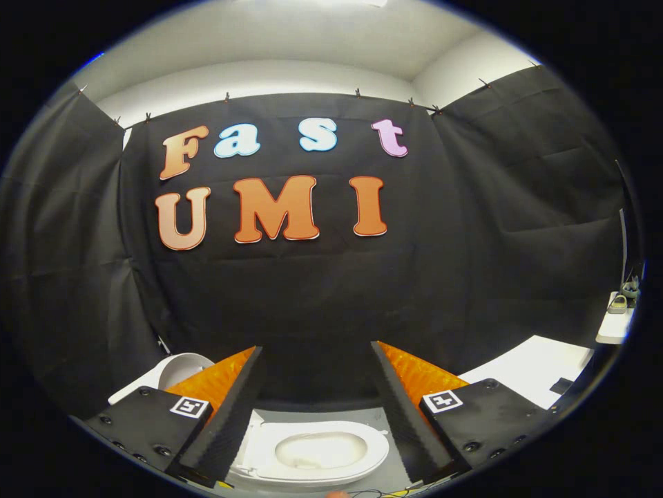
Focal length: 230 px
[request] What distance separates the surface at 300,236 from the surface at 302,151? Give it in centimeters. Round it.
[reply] Roughly 51 cm.
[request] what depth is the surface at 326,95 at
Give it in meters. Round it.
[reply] About 1.13 m from the camera.
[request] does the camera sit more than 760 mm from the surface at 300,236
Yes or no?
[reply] Yes.
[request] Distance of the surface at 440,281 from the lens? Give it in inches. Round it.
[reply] Roughly 45 in.
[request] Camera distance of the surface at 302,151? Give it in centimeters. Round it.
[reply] Its depth is about 106 cm.
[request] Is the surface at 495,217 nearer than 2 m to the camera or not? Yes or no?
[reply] Yes.
